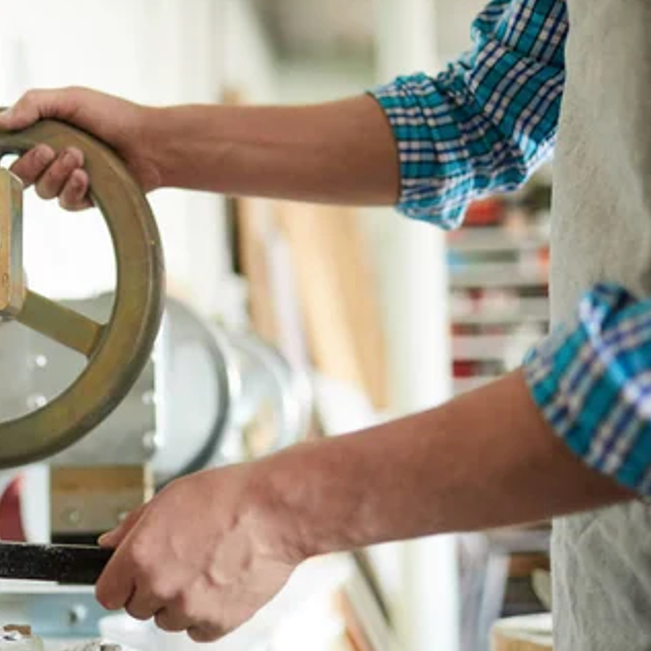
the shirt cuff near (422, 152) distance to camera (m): 1.34
